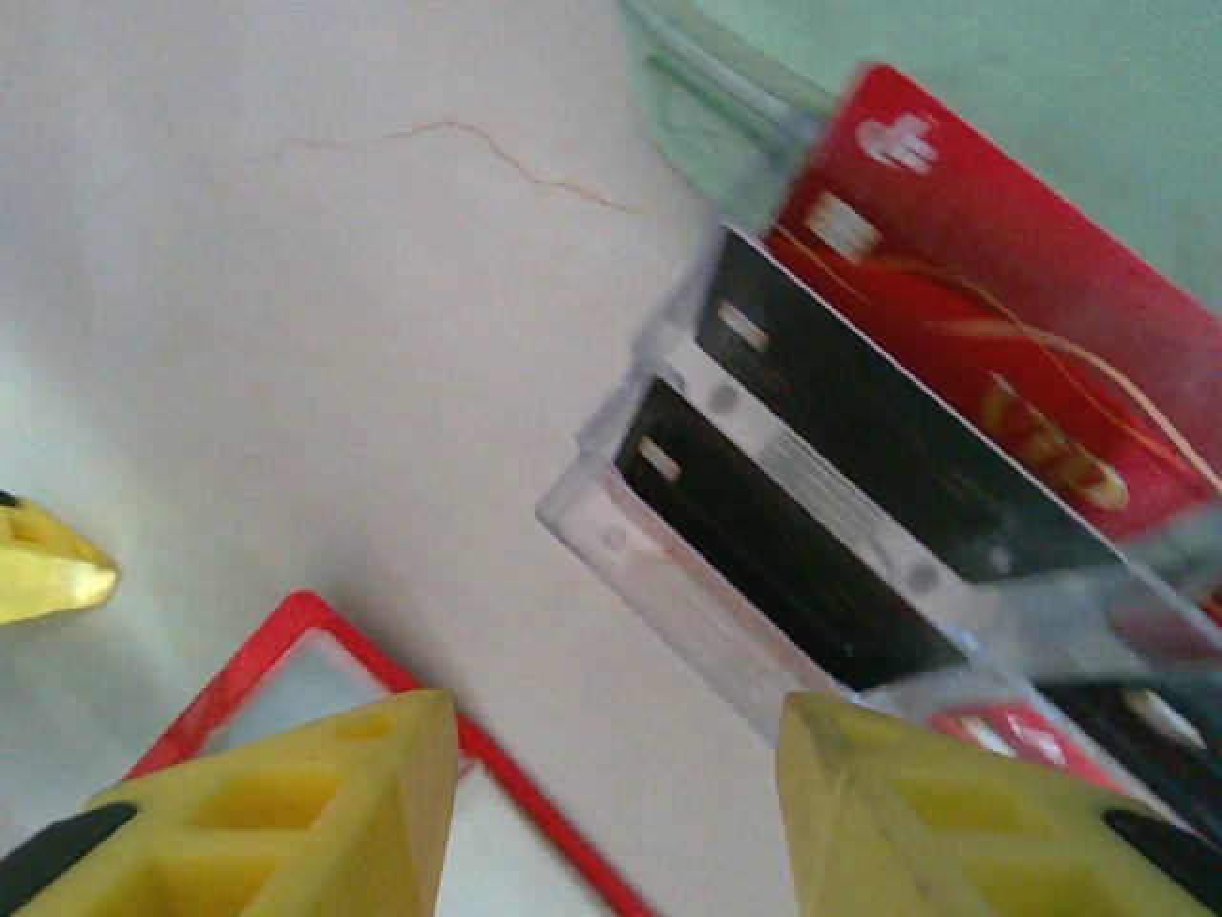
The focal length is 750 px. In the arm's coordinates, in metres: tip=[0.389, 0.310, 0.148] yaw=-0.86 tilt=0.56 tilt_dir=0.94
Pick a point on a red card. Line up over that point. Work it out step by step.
Red card: pixel (1051, 335)
Going straight down, the gripper lands at: (678, 604)
Gap right in the image ≈ 0.067 m
Gap up in the image ≈ 0.056 m
Image right, in the arm's axes = (cos(yaw), sin(yaw)) = (cos(-0.86), sin(-0.86)) = (0.652, -0.758)
Image up, in the arm's axes = (-sin(yaw), cos(yaw)) = (0.758, 0.652)
Move = gap right × image right + gap up × image up = 0.067 × (0.652, -0.758) + 0.056 × (0.758, 0.652) = (0.086, -0.014) m
Goal = tip + move = (0.389, 0.310) + (0.086, -0.014) = (0.475, 0.296) m
Length of the move = √(0.086² + (-0.014)²) = 0.087 m
Lined up before moving (within 0.02 m)? 0.087 ≥ 0.02, so no
